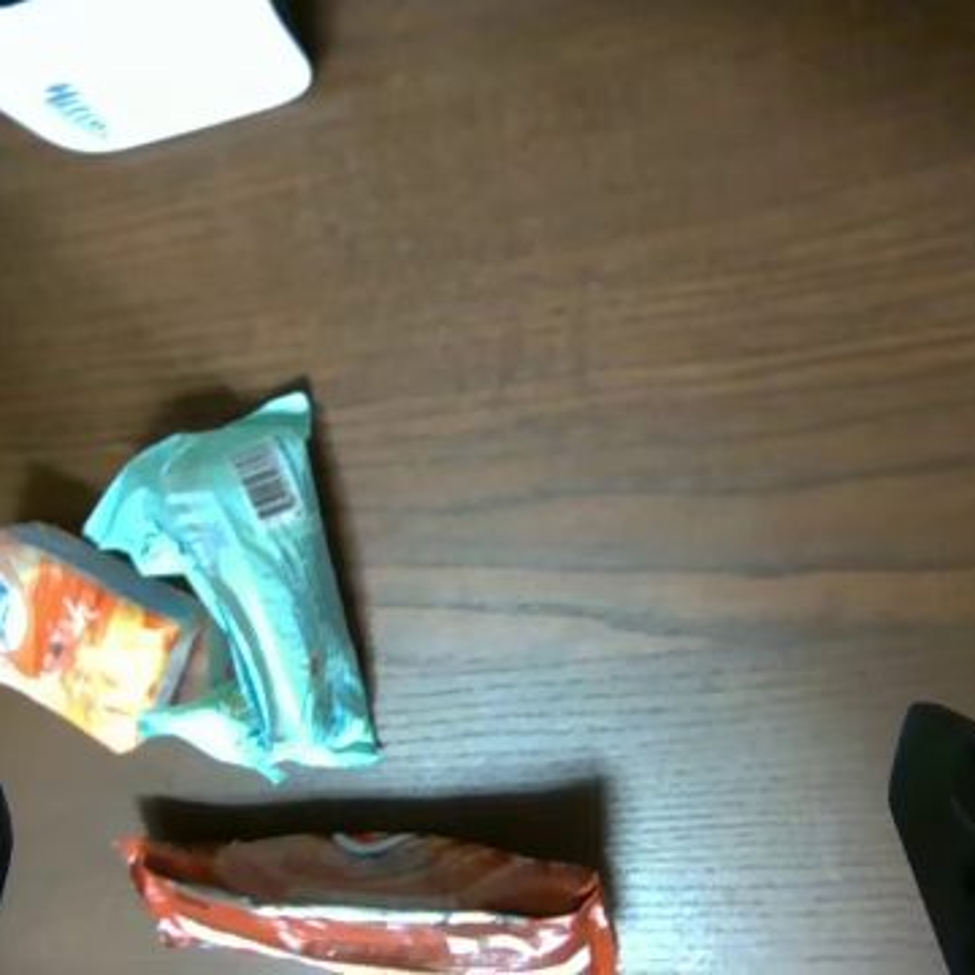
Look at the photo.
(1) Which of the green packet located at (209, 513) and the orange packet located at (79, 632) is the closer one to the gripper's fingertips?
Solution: the green packet
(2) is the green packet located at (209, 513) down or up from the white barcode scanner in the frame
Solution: down
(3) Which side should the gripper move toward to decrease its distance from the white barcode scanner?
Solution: left
